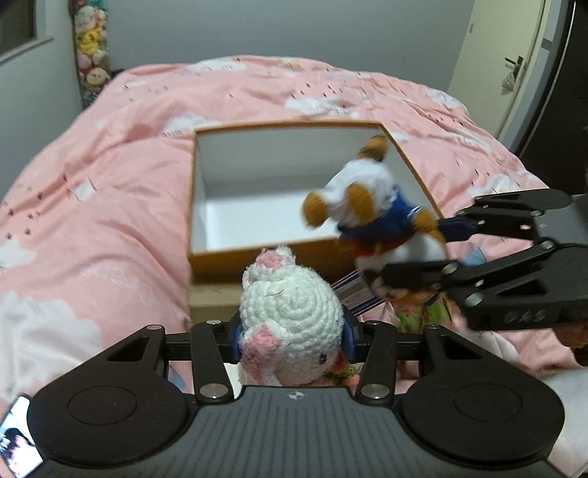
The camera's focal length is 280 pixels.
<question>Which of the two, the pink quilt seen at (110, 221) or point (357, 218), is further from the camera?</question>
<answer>pink quilt seen at (110, 221)</answer>
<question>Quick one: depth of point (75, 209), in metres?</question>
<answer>0.350</answer>
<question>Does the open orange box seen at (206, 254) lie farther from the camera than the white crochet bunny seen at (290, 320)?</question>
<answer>Yes</answer>
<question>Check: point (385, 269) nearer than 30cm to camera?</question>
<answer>Yes</answer>
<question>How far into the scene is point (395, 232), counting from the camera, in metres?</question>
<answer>0.157</answer>
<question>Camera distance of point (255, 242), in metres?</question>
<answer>0.397</answer>
